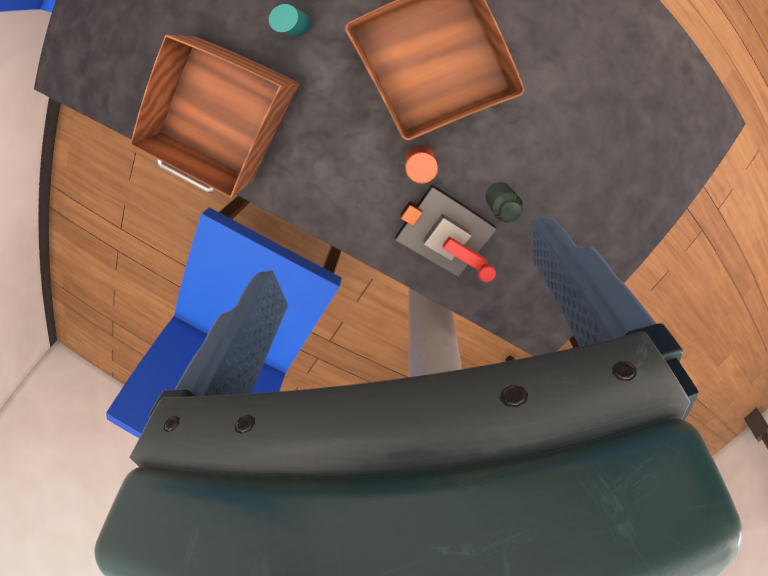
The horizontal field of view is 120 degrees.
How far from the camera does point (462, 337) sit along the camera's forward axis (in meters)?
1.707

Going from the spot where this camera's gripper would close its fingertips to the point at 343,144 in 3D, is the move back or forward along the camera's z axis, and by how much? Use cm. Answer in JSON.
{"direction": "forward", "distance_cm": 38.2}

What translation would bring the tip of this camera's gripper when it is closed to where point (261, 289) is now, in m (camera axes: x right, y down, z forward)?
(-0.057, 0.010, -0.009)

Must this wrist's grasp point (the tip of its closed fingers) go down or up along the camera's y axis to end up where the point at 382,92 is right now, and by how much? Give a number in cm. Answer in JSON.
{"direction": "up", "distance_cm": 25.1}

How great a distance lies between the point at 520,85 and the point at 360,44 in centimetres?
23.1

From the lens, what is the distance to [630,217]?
562 millimetres

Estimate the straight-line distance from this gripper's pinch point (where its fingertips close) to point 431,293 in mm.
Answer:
528

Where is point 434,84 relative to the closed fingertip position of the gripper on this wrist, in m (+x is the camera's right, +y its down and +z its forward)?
(0.066, -0.285, 0.321)

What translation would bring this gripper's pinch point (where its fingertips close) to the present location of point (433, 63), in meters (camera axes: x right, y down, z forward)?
(0.064, -0.312, 0.304)

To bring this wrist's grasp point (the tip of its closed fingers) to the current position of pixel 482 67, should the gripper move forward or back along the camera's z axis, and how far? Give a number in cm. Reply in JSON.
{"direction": "forward", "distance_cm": 30.1}

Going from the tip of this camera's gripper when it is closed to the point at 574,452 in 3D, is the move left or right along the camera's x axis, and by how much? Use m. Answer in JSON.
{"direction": "right", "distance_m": 0.020}

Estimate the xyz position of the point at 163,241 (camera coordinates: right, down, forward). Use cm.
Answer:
(-103.2, -21.8, 149.8)

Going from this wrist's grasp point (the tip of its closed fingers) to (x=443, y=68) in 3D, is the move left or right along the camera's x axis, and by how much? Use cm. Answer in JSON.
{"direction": "right", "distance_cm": 7.8}

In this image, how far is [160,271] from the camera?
1590 millimetres

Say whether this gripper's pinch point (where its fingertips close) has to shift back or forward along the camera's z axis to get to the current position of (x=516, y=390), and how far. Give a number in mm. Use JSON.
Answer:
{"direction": "back", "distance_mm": 95}

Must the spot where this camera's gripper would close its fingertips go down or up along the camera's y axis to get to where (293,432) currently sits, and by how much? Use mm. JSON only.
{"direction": "down", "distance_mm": 36}

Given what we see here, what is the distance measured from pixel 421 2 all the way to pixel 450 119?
18.5 centimetres

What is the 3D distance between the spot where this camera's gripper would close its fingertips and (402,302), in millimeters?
1465

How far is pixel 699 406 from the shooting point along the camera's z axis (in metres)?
2.033

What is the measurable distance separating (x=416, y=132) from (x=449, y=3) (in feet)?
0.674
